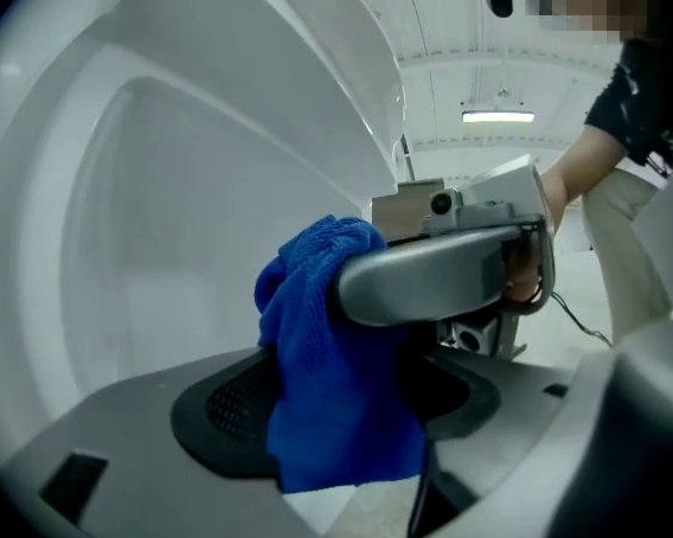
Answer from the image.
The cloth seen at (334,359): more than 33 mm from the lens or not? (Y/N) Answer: Y
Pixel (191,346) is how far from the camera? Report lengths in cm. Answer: 18.8 cm, roughly.
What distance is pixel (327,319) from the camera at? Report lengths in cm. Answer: Looks like 6.8 cm.
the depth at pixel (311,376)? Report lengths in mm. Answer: About 74 mm.
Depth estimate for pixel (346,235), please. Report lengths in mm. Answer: Somewhere near 73 mm.
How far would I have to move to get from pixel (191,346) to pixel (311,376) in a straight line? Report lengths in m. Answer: About 0.218 m, straight-line.
